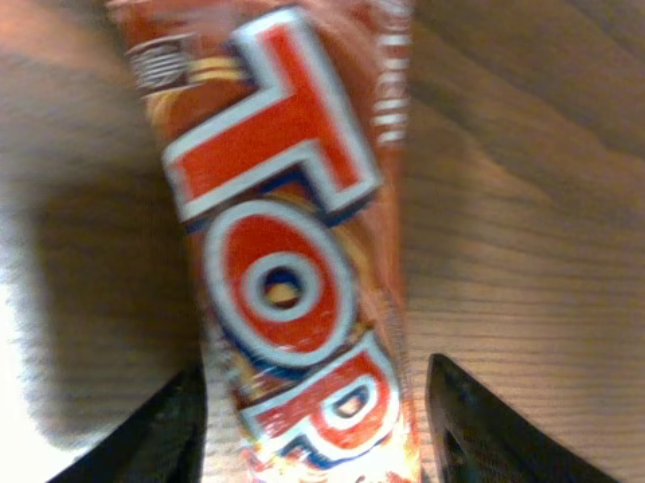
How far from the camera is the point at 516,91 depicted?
11.6cm

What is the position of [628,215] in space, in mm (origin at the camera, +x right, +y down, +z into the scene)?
(100, -9, 146)

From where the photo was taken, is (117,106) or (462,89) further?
(462,89)

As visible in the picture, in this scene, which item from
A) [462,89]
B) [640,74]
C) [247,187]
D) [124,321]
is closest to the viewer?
[247,187]

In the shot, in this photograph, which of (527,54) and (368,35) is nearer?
(368,35)

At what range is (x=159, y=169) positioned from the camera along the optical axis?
0.085m

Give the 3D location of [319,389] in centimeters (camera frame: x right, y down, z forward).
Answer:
(-0.1, 2.7, 7.9)

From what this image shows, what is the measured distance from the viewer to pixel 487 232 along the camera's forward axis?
0.123m

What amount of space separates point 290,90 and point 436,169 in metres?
0.057

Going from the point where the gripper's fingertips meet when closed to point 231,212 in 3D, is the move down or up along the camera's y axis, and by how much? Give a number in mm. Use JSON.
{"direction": "up", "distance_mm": 39}

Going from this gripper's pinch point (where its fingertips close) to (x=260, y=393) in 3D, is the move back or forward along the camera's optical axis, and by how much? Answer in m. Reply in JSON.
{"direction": "back", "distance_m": 0.017}

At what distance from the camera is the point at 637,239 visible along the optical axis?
0.151 metres

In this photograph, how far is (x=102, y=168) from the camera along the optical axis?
8.0cm

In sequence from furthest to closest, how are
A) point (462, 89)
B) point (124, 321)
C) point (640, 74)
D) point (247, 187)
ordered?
point (640, 74) → point (462, 89) → point (124, 321) → point (247, 187)

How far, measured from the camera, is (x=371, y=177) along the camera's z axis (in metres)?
0.073

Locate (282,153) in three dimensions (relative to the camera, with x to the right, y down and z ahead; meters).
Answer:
(-0.006, -0.014, 0.067)

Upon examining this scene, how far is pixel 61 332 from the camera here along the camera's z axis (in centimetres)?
8.4

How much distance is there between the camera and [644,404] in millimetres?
175

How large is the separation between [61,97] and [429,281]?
0.094 m

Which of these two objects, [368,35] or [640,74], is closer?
[368,35]

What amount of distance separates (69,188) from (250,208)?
0.124 ft

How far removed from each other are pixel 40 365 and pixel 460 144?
0.108 m

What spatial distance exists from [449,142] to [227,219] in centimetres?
6.7

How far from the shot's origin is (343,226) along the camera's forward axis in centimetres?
7.3

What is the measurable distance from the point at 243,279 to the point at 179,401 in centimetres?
2.5

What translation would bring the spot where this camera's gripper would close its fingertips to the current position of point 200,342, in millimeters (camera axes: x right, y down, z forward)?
(-22, -12, 1)

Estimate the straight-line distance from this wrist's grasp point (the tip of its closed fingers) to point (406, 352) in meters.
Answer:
0.038
